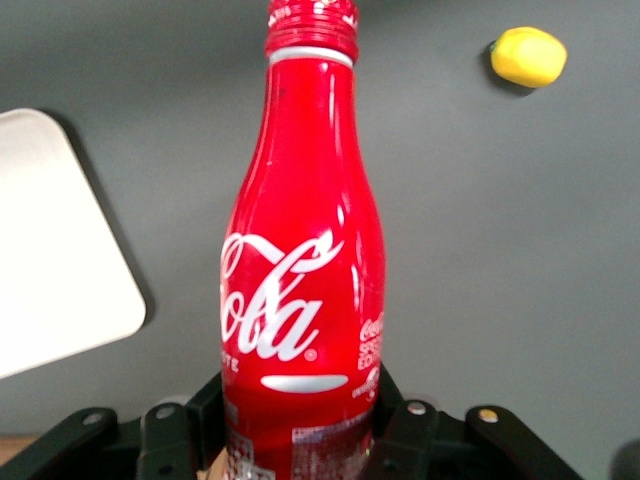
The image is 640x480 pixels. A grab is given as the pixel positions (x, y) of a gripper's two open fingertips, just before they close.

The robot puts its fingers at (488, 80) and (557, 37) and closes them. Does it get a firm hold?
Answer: Yes

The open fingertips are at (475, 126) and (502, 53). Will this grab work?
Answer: No

